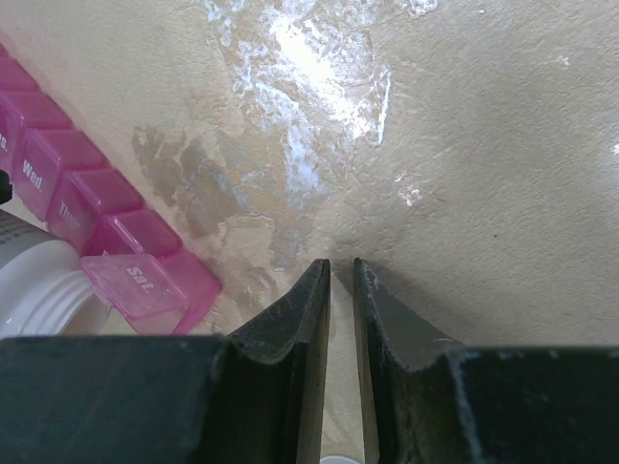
To center on the containers located at (94, 208), the arm must translate left.
The gripper's remaining advance to be level with the containers located at (94, 208) is 32 mm.
